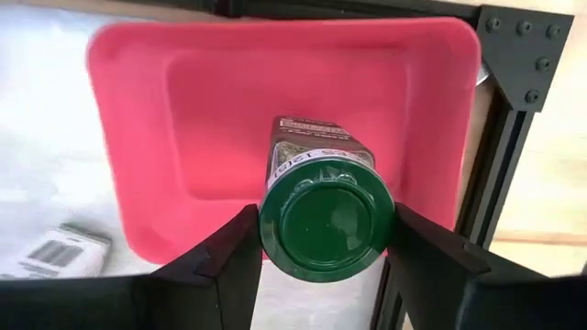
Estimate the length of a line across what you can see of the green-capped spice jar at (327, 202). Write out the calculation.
Physical size ≈ 4.1 cm
Opposite edges: (265, 193), (394, 213)
Size in the image = √((394 - 265)² + (213 - 193)²) = 131 px
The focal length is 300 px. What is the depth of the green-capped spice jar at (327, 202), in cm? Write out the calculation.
Distance from the camera = focal length × physical size / size in the image = 300 × 4.1 / 131 = 9.4 cm
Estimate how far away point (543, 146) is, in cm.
23.1
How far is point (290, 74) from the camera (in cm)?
20.5
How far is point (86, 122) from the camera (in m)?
0.215
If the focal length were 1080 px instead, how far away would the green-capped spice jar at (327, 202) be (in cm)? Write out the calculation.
Distance from the camera = focal length × physical size / size in the image = 1080 × 4.1 / 131 = 33.8 cm
